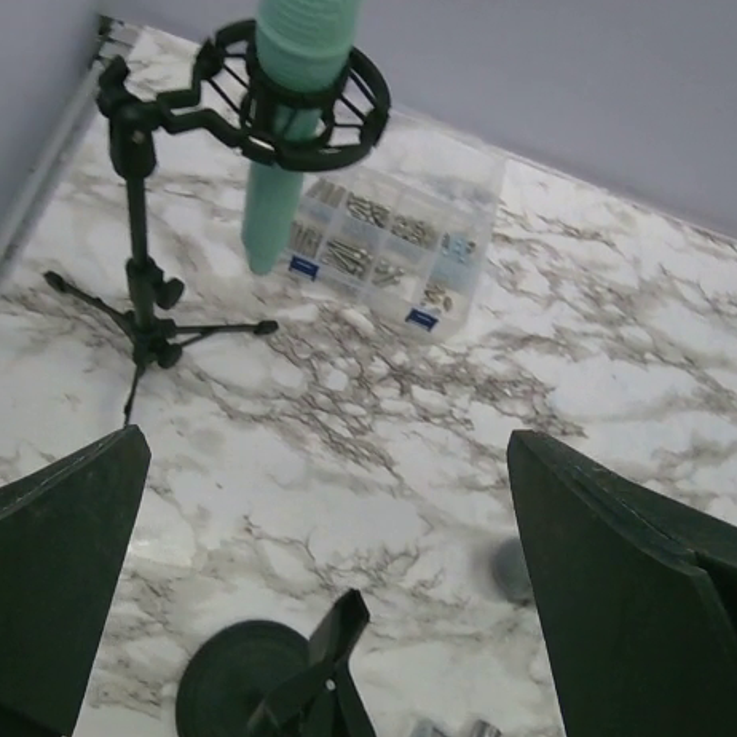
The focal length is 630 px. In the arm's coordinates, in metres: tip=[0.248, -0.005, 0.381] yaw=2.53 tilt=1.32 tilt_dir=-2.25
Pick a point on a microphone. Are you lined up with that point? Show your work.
Microphone: pixel (307, 18)
Going straight down, the gripper lands at: (222, 593)
Gap right in the picture ~ -0.008 m (measured in the arm's xy plane; from this camera angle, the point appears right of the landing spot)
Gap up in the picture ~ 0.196 m
Picture right, in the arm's axes = (cos(yaw), sin(yaw)) = (cos(2.53), sin(2.53)) = (-0.819, 0.574)
Picture up, in the arm's axes = (-sin(yaw), cos(yaw)) = (-0.574, -0.819)
Move = gap right * picture right + gap up * picture up = -0.008 * (-0.819, 0.574) + 0.196 * (-0.574, -0.819) = (-0.106, -0.165) m
Goal = tip + move = (0.248, -0.005) + (-0.106, -0.165) = (0.142, -0.170) m
Length of the move = sqrt((-0.106)**2 + (-0.165)**2) = 0.196 m
Lined up (within 0.02 m)? 0.196 >= 0.02, so no
